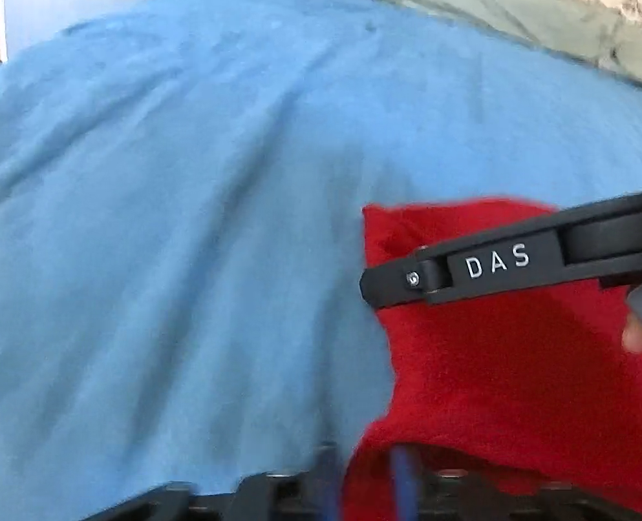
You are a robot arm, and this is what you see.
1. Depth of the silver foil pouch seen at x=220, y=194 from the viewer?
not in view
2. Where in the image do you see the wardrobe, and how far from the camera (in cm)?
not visible
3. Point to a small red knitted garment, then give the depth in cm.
x=505, y=362, 17.9 cm
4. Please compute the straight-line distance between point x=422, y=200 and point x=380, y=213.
4.8 cm
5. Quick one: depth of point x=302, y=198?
26.9 cm
